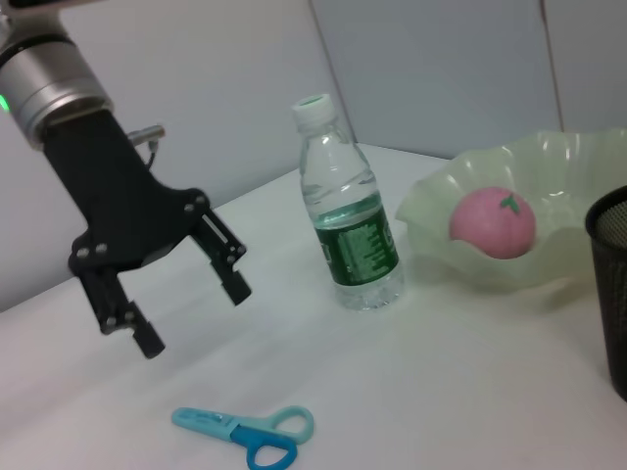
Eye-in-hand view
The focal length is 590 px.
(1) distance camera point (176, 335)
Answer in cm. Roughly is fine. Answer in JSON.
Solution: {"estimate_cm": 57}
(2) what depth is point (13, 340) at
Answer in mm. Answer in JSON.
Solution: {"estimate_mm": 680}
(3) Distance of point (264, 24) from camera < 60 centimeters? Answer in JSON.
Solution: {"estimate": false}
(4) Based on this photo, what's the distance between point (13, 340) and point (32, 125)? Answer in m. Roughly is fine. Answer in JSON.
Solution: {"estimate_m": 0.43}
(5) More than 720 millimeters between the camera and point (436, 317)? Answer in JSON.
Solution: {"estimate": false}
